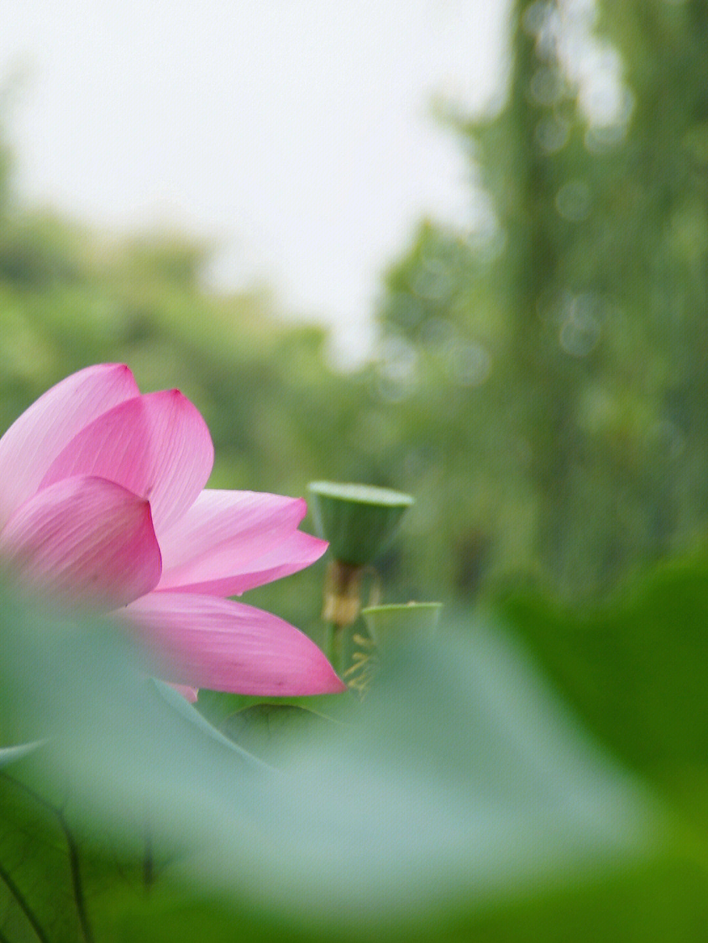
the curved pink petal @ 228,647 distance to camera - 671 mm
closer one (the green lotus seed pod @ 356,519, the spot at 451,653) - the spot at 451,653
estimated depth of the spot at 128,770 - 490 mm
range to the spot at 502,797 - 433 mm
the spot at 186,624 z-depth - 670 mm
